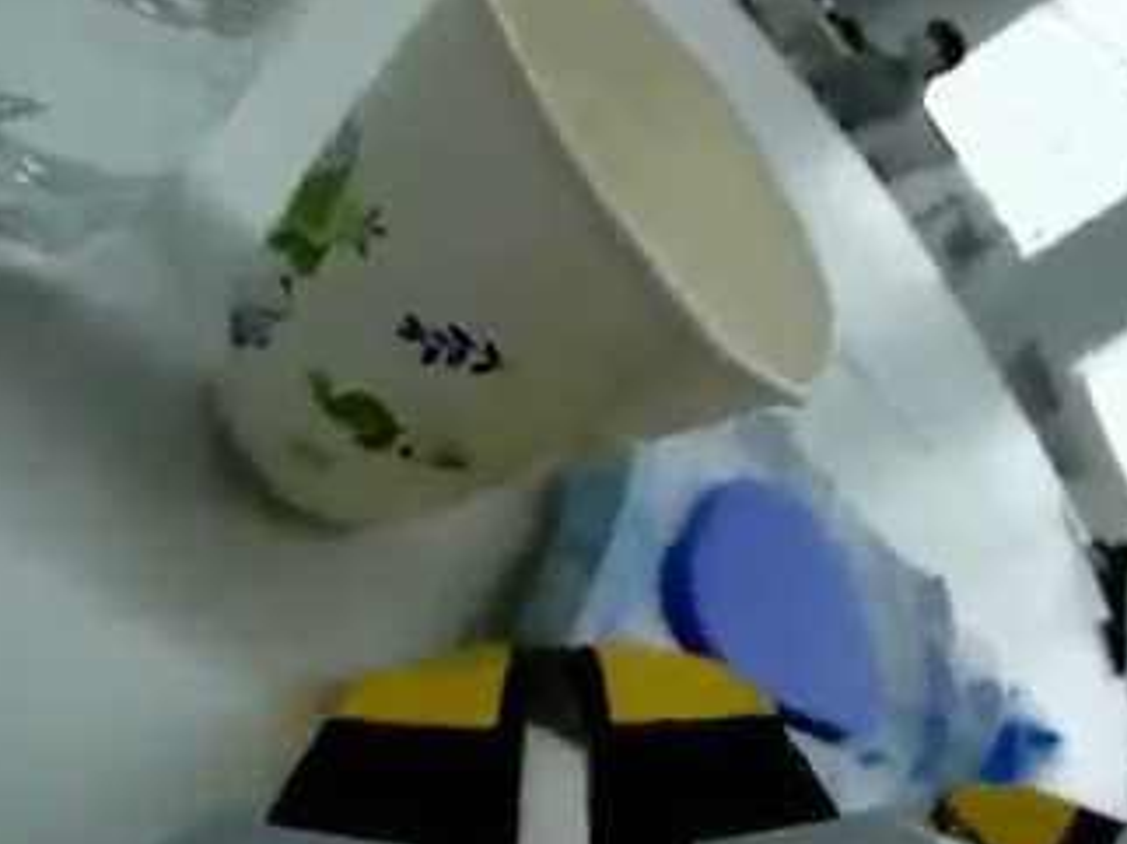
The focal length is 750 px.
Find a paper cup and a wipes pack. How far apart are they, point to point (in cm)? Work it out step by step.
Paper cup: pixel (516, 236), depth ≈ 6.9 cm
Wipes pack: pixel (785, 604), depth ≈ 19.0 cm
Offset across the image ≈ 10.9 cm
Depth offset = 19.0 - 6.9 = 12.1 cm
Distance = √(offset across the image² + depth offset²) = √(10.9² + 12.1²) = 16.3 cm
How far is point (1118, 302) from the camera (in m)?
2.382
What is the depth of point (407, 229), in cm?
7.6
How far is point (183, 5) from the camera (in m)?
0.063
